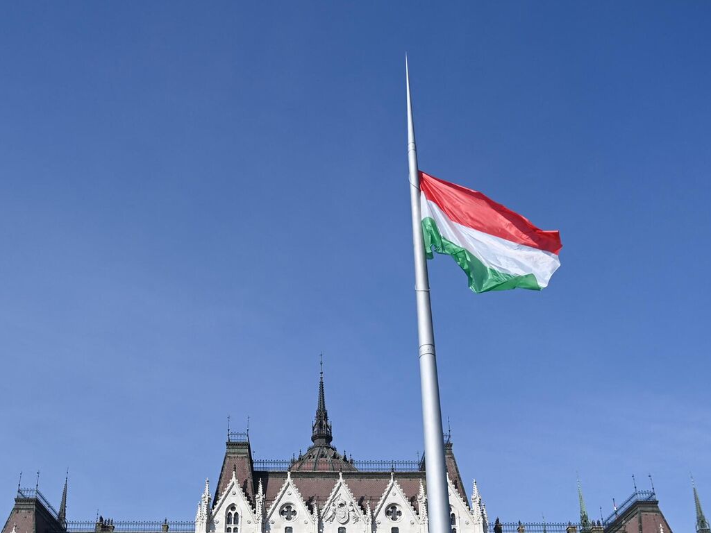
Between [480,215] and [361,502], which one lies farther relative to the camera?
[361,502]

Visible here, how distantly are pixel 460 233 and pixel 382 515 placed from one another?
2170 inches

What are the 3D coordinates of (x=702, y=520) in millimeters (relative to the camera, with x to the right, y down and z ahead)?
(28231, 20711, 72669)

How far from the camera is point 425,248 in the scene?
20.2 meters

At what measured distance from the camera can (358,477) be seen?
7475 cm

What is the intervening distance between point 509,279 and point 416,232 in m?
2.52

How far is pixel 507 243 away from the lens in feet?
66.3

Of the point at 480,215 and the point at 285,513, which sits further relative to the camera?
the point at 285,513

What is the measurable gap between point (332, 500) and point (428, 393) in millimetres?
57100

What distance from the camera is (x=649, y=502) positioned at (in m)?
72.0

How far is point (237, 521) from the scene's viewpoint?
6936 cm

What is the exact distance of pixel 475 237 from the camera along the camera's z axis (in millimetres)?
20301

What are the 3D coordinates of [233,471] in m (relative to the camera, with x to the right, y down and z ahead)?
(-9.98, 16.81, 73.11)

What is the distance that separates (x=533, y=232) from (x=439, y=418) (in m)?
5.67

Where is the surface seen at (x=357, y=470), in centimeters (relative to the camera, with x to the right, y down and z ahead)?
(21, 1741, 7625)

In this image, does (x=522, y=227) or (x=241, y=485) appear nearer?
(x=522, y=227)

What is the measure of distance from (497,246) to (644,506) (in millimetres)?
58943

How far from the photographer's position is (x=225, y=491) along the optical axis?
7048cm

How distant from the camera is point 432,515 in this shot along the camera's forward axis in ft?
51.8

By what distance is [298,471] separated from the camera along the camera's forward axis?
244ft

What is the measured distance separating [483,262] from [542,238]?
1.48 metres
